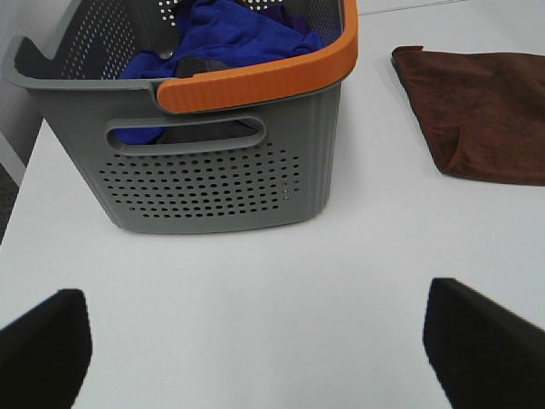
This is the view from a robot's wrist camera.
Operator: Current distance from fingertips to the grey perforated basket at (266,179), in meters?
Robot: about 0.265 m
